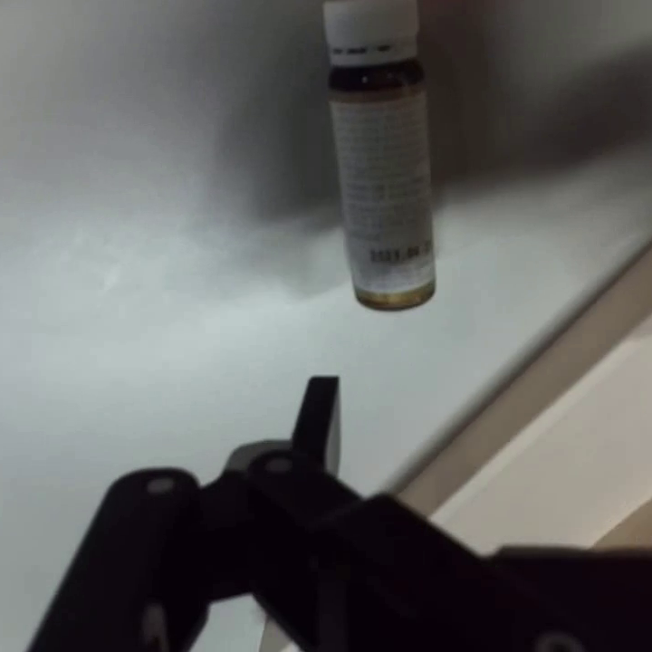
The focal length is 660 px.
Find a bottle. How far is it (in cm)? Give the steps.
Position in the image: (391, 273)
Opposite edges: (337, 156), (428, 150)
Size in pixels = √((428 − 337)² + (156 − 150)²) = 91 px
True size ≈ 2.3 cm
Distance = focal length × true size ÷ size in pixels = 660 × 2.3 ÷ 91 = 16.7 cm
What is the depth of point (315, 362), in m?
0.21
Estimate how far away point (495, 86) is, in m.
0.18
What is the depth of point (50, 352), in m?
0.20
